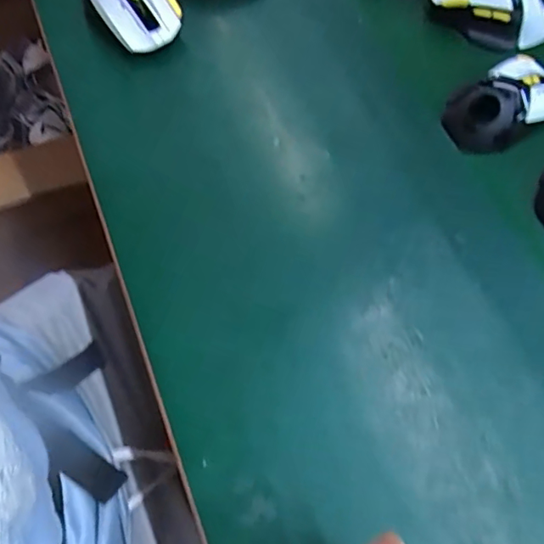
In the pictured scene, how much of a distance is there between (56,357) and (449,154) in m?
0.382

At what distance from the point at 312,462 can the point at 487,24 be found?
44.7 centimetres

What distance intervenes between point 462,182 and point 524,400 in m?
0.176

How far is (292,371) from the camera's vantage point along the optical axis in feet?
1.158

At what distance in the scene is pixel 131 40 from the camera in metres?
0.471

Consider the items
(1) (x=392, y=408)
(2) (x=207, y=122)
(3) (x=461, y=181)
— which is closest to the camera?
(1) (x=392, y=408)

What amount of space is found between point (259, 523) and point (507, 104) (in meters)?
0.382

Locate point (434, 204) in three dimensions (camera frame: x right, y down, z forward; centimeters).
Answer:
(12.8, -5.2, 38.7)

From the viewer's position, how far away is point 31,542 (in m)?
0.280

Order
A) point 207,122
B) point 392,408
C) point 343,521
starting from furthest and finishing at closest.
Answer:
point 207,122, point 392,408, point 343,521

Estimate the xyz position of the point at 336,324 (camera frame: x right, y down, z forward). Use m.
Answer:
(0.048, 0.039, 0.367)

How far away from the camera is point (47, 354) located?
0.446m

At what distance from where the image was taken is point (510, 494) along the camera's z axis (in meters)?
0.308

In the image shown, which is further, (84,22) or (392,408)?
(84,22)

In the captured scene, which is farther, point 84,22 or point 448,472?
point 84,22

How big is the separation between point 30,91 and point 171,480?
874 millimetres

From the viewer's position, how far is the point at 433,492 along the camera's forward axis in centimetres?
31.0

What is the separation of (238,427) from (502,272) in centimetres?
23.0

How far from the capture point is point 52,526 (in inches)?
11.90

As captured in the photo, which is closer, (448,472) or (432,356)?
(448,472)

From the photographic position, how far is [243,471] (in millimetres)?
315

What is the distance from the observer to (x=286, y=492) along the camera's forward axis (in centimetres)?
30.9

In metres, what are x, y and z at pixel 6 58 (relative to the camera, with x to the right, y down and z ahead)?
(-0.538, -0.431, 1.051)
